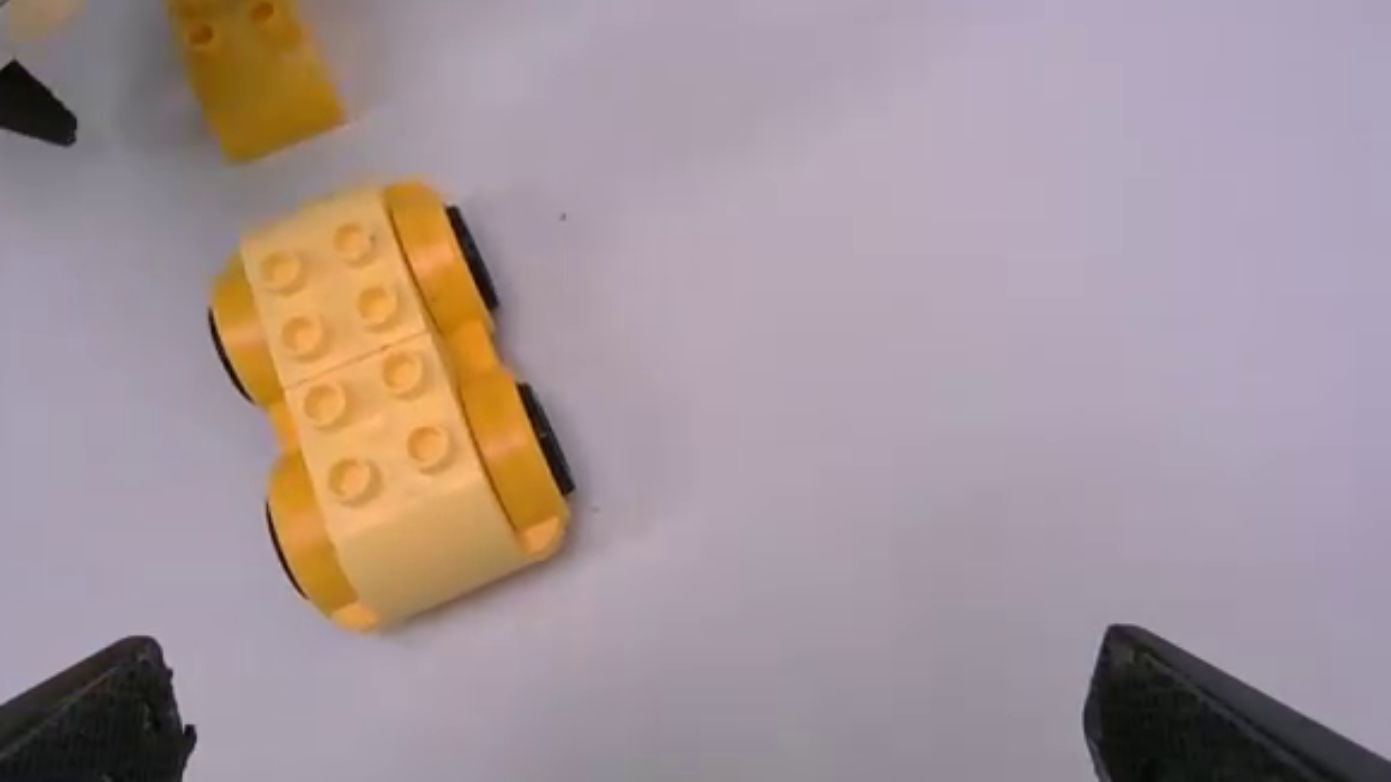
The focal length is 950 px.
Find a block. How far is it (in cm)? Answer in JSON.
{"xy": [257, 73], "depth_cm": 23.6}
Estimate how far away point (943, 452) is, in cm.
21.4
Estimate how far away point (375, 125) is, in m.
0.251
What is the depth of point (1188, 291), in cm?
22.5
